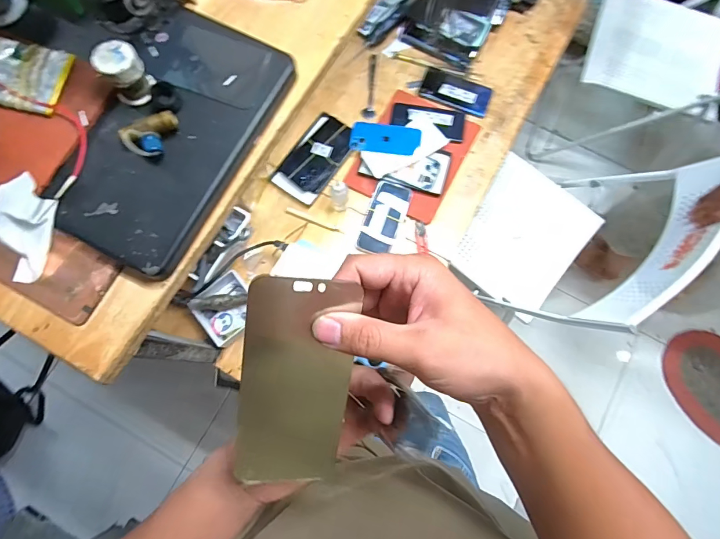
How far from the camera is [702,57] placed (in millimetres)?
1120

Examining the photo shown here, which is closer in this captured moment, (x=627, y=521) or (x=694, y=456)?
(x=627, y=521)

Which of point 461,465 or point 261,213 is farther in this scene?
point 261,213

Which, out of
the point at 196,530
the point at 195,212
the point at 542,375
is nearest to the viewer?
the point at 542,375

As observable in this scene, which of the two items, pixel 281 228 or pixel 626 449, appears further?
pixel 626 449

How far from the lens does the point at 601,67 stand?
1.147 m

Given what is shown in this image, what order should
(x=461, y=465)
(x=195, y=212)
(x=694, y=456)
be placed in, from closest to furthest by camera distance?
(x=195, y=212) → (x=461, y=465) → (x=694, y=456)

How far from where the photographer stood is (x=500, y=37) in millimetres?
866

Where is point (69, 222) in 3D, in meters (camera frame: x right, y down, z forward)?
(-0.263, -0.042, 0.360)

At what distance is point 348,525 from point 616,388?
1.414 meters

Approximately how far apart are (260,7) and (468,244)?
2.586 ft

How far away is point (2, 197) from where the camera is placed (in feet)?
1.146

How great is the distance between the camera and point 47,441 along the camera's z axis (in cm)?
131.4

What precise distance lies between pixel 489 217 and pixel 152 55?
0.867 metres

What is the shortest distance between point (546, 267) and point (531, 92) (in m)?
0.455

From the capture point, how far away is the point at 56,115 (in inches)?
14.64

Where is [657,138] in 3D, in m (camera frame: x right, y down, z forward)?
(0.984, -0.431, 1.332)

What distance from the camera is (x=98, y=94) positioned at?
0.380 metres

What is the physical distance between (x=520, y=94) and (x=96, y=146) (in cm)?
78.2

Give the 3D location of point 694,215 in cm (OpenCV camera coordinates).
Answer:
(62.0, -9.9, 74.0)

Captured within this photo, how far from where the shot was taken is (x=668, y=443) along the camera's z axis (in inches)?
52.65

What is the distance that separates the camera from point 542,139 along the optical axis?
1543 millimetres

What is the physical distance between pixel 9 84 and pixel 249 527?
44.2 centimetres
